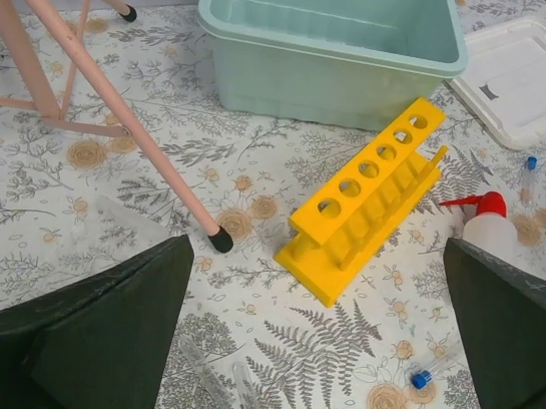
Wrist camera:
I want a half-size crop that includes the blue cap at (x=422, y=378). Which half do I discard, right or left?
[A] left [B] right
A
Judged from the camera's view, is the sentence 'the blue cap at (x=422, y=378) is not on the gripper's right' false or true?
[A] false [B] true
A
